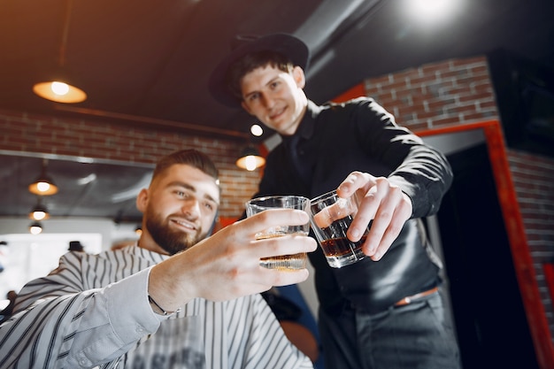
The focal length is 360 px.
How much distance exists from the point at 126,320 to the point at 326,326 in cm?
78

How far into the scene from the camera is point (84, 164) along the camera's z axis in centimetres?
348

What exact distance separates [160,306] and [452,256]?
112 inches

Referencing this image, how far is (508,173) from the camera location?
2.90m

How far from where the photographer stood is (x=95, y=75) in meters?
3.03

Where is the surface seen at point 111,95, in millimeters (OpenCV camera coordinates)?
(-1554, -837, 3332)

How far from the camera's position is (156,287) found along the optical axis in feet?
1.78

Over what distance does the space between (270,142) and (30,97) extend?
3.08 m

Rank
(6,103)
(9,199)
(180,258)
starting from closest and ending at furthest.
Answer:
(180,258) < (9,199) < (6,103)

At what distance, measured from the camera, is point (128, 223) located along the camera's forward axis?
2326 millimetres

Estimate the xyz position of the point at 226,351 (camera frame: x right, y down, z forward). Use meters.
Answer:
(-0.16, 0.52, 1.10)

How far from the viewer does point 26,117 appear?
11.1ft

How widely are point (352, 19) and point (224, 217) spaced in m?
1.87

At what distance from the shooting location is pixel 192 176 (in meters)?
1.35

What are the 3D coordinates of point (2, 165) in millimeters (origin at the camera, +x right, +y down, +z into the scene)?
(-2420, -171, 3133)

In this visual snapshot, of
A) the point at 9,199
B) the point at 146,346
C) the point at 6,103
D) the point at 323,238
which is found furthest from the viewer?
the point at 6,103

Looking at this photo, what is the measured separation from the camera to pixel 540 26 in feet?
9.34

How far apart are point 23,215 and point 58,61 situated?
1.10m

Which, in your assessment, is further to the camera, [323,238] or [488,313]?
[488,313]

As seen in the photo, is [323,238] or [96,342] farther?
[323,238]

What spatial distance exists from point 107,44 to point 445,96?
2.64 meters

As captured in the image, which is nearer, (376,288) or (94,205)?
(376,288)

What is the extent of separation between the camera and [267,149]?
1.27 metres
